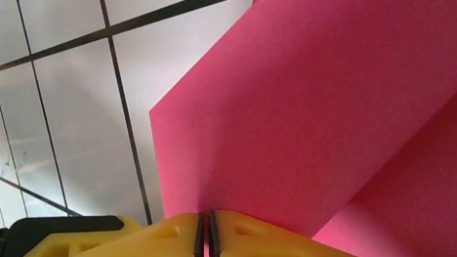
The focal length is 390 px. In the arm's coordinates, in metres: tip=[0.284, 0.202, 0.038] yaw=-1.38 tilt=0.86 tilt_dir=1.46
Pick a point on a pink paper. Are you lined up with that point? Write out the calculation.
Pink paper: pixel (389, 12)
Going straight down, the gripper lands at: (279, 191)
Offset right in the picture ≈ 0.032 m
Offset up in the picture ≈ 0.052 m
Picture right, in the arm's axes = (cos(yaw), sin(yaw)) = (cos(-1.38), sin(-1.38)) = (0.190, -0.982)
Picture up, in the arm's axes = (-sin(yaw), cos(yaw)) = (0.982, 0.190)
Move = offset right * picture right + offset up * picture up = 0.032 * (0.190, -0.982) + 0.052 * (0.982, 0.190) = (0.057, -0.022) m
Goal = tip + move = (0.284, 0.202) + (0.057, -0.022) = (0.341, 0.180) m
Distance to move = sqrt(0.057^2 + (-0.022)^2) = 0.061 m
Lined up (within 0.02 m)? 0.061 >= 0.02, so no
